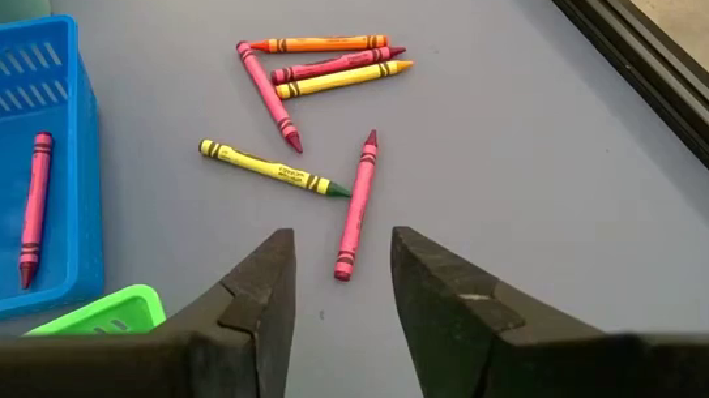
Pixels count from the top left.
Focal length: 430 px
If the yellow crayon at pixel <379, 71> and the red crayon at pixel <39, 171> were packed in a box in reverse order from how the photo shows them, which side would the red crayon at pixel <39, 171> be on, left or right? right
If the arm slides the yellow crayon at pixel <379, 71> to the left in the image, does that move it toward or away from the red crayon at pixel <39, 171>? toward
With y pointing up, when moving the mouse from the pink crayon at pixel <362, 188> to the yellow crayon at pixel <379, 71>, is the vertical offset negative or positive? positive
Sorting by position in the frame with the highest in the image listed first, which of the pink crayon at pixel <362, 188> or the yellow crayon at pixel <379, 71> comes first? the yellow crayon
